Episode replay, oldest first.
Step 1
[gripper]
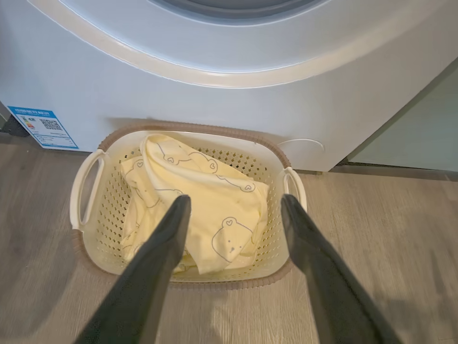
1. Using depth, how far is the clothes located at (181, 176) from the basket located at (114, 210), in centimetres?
12.2 cm
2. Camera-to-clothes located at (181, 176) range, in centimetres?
34.7 cm
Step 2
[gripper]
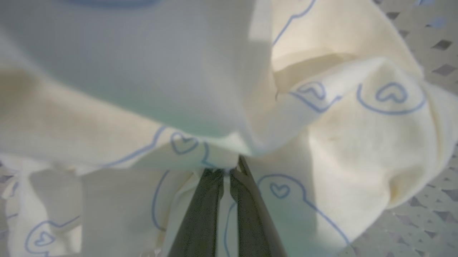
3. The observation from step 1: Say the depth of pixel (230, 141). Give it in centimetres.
38.9 cm
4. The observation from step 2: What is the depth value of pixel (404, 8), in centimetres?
13.2 cm
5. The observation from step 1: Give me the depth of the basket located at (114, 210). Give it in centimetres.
37.0 cm
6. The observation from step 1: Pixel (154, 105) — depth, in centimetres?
33.6 cm
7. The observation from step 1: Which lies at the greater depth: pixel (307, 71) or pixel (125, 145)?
Pixel (125, 145)
